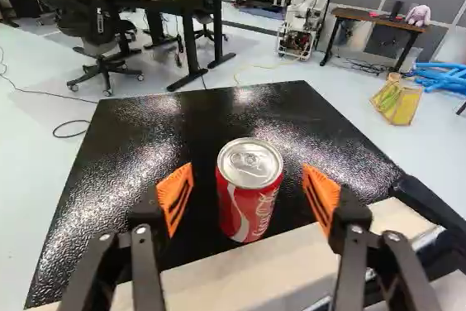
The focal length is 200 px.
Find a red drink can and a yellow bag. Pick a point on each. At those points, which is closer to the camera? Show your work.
Red drink can: pixel (249, 172), depth ≈ 15.6 cm
Yellow bag: pixel (395, 101), depth ≈ 179.3 cm
Comparison: 15.6 < 179.3
Closer: red drink can
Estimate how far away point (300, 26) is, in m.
2.465
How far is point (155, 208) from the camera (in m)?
0.121
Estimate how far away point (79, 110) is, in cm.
157.1
